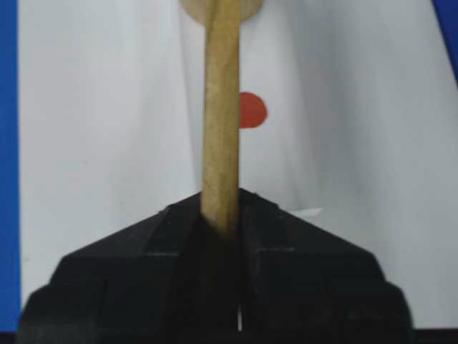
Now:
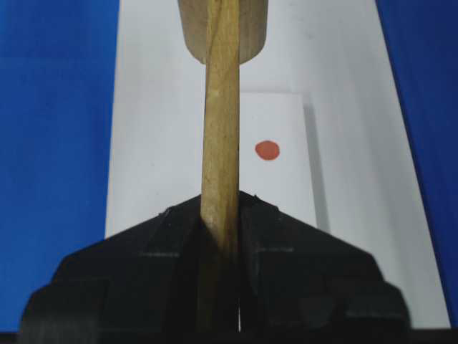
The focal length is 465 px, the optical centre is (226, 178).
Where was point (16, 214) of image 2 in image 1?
out of view
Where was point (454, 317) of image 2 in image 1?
out of view
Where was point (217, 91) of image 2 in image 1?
moved
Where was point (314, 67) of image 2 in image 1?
out of view
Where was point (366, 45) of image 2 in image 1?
out of view
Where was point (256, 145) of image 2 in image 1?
out of view
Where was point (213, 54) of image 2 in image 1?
moved
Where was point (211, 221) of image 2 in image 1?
moved
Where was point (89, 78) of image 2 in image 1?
out of view
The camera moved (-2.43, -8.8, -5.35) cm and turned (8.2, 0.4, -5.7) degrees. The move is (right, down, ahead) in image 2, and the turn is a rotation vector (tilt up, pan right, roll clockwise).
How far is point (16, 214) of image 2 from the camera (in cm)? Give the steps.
In image 1: out of view, so can't triangulate
Depth ~ 31.5 cm
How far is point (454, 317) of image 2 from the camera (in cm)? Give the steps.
In image 1: out of view, so can't triangulate
Depth ~ 30.1 cm
